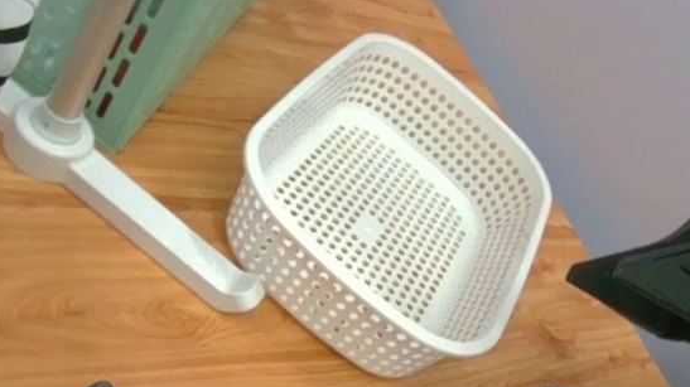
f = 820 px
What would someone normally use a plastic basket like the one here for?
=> Holding and organizing small items
So which is further, the point at [517, 328] or the point at [32, 347]? Use a full sentence.
=> Comparing how far the point at [517, 328] and the point at [32, 347] are from the camera, the farther is the point at [517, 328].
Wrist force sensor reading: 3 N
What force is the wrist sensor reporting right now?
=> The wrist force sensor is reporting 3 N.
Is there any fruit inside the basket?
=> No, the basket is empty.
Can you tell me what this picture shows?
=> An empty white basket full of small holes sits on a wood-grain surface, next to a white stand leg and a green plastic container, with a dark gripper tip at the right edge.
